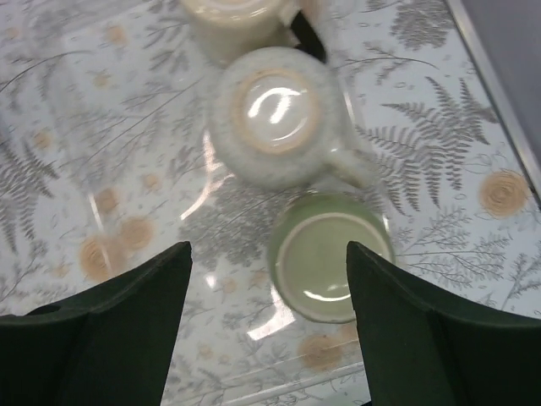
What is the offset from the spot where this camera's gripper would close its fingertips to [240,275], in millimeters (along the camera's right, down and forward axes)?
(-26, 43, 153)

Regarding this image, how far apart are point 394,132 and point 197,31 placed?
0.18 meters

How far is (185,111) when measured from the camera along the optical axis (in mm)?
290

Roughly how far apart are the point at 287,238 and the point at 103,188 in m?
0.19

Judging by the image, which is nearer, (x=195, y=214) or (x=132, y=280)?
(x=132, y=280)

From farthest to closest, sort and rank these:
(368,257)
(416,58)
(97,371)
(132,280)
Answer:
(416,58), (368,257), (132,280), (97,371)

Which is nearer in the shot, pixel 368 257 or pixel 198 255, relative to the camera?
pixel 368 257

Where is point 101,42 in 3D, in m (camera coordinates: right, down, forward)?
(-0.148, -0.143, 0.287)

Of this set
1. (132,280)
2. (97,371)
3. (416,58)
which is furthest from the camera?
(416,58)

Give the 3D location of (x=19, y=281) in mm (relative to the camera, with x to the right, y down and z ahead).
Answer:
(-240, 71, 313)

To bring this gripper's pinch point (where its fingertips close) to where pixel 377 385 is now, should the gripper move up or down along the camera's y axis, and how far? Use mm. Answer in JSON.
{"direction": "down", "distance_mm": 39}

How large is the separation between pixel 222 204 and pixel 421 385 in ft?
0.78

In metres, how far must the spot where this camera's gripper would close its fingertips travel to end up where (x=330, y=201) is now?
0.08

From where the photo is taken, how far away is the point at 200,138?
0.957 feet

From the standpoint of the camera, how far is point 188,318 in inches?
12.16

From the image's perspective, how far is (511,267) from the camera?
0.954 ft

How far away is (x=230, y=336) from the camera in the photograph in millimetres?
309

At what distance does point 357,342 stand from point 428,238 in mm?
115

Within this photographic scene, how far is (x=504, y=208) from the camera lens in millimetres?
286

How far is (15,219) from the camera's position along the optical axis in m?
0.31

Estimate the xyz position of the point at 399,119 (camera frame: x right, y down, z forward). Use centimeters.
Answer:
(11.0, -7.4, 28.2)

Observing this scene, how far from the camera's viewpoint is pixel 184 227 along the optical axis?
0.30 meters

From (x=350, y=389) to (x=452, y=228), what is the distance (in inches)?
6.89

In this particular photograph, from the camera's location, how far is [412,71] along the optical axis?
10.94 inches

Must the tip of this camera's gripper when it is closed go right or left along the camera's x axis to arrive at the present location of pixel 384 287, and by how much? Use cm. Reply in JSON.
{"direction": "right", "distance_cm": 3.5}

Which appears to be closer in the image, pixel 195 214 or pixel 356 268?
pixel 356 268

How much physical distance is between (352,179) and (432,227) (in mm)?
111
